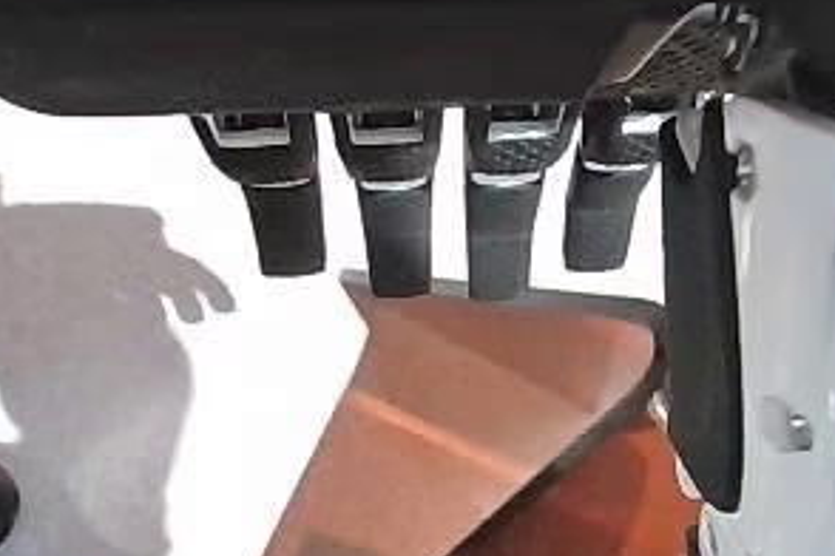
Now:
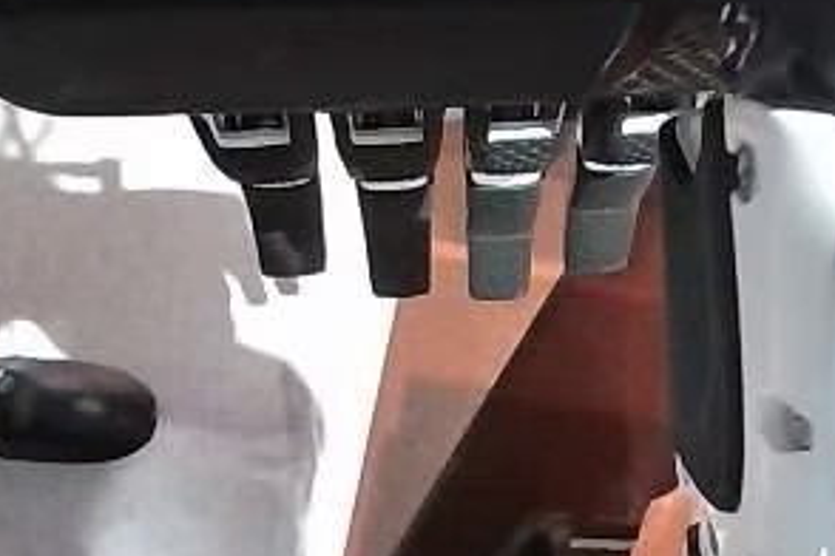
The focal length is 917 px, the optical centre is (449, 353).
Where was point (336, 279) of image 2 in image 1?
[253, 412]
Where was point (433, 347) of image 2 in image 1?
[343, 505]
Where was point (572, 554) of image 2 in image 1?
out of view
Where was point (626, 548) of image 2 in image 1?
out of view
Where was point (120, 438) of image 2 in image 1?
out of view
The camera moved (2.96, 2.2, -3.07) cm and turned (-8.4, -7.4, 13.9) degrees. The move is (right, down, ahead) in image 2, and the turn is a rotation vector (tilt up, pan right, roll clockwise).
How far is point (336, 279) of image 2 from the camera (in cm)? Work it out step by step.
Same point in image 1: (253, 412)
Lens distortion: small
Without the rotation = (253, 412) rotated by (8.4, 7.4, -13.9) degrees = (377, 309)
Parallax in x = 377 - 336 = 41 px
Pixels from centre = 377 - 449 = -72 px
Depth = (focal length · move right - pixels from centre · move ahead) / parallax = (917 · 2.96 - (-72) · (-3.07)) / 41 = (2714.32 - 221.04) / 41 = 2493.28 / 41 = 60.8 cm
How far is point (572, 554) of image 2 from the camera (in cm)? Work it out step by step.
Same point in image 1: out of view, so can't triangulate
Depth ≈ 34.9 cm
